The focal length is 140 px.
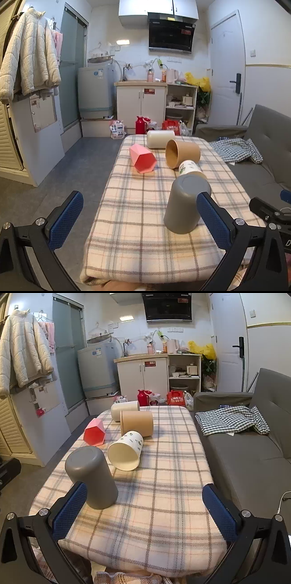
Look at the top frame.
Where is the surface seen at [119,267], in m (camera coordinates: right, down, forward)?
(-0.040, 0.195, 0.153)

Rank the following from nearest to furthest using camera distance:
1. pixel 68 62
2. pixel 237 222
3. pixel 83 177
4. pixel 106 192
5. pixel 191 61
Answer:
1. pixel 237 222
2. pixel 106 192
3. pixel 83 177
4. pixel 68 62
5. pixel 191 61

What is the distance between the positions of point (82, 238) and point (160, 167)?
0.65 metres

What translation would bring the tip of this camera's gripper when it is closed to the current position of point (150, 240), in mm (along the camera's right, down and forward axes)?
(17, 129, 78)

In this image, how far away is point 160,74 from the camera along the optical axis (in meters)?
2.14

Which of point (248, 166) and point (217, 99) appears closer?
point (248, 166)

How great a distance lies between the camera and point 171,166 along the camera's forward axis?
0.43m

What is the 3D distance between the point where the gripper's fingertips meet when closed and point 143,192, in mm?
209

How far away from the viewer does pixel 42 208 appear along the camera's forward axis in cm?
74.2

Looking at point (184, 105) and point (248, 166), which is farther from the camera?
point (184, 105)

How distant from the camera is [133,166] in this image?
42.8cm

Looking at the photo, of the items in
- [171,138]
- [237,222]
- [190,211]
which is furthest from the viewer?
[171,138]

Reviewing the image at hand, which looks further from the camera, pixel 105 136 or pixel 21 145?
pixel 105 136

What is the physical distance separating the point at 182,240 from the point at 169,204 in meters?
0.08

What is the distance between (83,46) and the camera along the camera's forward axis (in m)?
1.75

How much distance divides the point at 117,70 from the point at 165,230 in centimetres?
240.4

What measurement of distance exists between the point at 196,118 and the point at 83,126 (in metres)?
1.89

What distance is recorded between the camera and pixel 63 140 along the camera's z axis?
1.51 m

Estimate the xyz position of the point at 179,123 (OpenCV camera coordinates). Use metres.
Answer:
(0.513, -0.332, 1.984)

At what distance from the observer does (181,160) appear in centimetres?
38.7

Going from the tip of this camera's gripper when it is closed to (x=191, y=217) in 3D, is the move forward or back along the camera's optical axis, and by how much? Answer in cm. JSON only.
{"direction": "forward", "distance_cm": 7.0}

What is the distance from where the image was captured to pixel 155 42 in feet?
5.96

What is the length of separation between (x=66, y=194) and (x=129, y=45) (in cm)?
237.9

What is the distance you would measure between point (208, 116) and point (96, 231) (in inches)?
97.09

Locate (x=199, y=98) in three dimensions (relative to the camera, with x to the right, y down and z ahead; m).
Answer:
(0.886, -0.777, 2.032)

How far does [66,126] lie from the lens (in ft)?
5.27

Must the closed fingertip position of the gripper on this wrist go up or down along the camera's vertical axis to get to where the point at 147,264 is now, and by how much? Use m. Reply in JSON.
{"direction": "down", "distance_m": 0.150}
